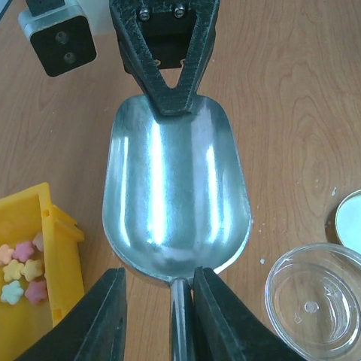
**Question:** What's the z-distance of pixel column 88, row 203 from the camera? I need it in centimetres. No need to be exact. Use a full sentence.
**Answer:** From where the picture was taken, pixel column 88, row 203 is about 35 cm away.

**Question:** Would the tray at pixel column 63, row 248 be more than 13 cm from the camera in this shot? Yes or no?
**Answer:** yes

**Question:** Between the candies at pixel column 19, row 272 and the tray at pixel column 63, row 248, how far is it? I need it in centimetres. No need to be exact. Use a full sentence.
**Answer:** In the real scene, the tray at pixel column 63, row 248 and the candies at pixel column 19, row 272 are separated by 8 cm, point to point.

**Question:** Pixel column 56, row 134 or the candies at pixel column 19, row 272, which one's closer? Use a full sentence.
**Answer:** When the candies at pixel column 19, row 272 and pixel column 56, row 134 are compared by distance to the camera, the closer is the candies at pixel column 19, row 272.

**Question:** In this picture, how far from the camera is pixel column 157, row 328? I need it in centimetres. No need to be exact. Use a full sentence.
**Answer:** Looking through the camera, pixel column 157, row 328 is about 27 cm away.

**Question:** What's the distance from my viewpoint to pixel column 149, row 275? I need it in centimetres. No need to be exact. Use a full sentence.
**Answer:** The camera is separated from pixel column 149, row 275 by 11 cm.

